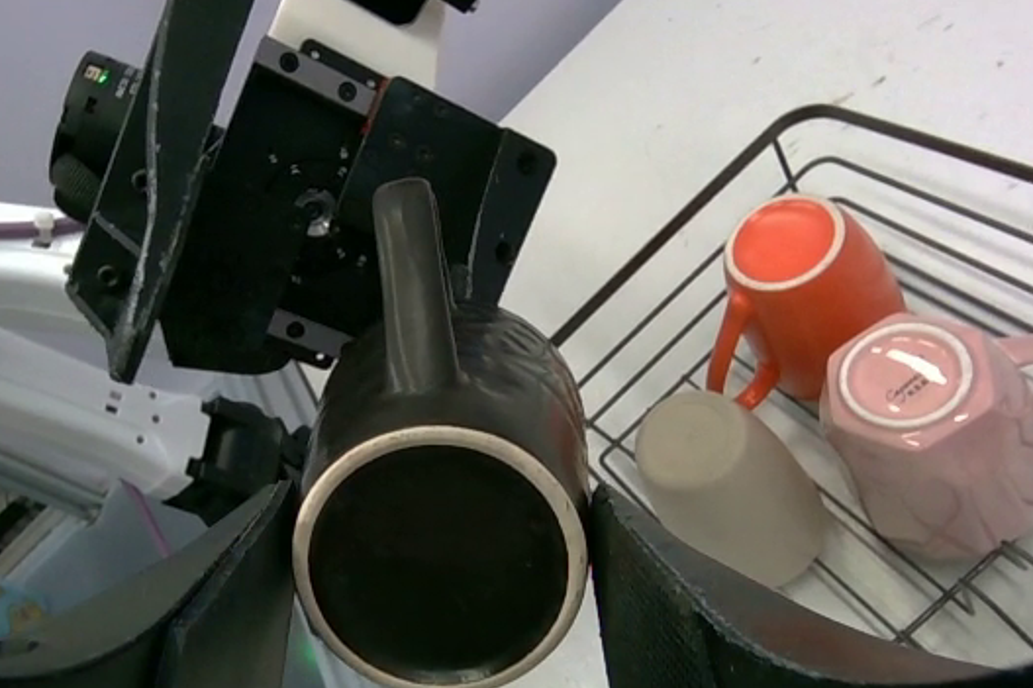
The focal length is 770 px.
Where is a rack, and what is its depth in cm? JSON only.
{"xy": [904, 136], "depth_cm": 38.7}
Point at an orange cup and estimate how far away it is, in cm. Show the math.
Location: (806, 283)
Endpoints: (708, 381), (861, 228)
Apparent size = √((861 - 708)² + (381 - 228)²) = 216 px
True size ≈ 10.5 cm
Depth = focal length · true size / apparent size = 770 · 10.5 / 216 = 37.4 cm
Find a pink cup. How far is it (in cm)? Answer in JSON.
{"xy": [934, 430], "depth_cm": 28.9}
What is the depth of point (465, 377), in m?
0.135
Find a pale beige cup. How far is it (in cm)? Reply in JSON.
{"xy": [728, 479], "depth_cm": 33.4}
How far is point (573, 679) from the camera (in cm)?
46.6
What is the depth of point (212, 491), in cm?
53.9
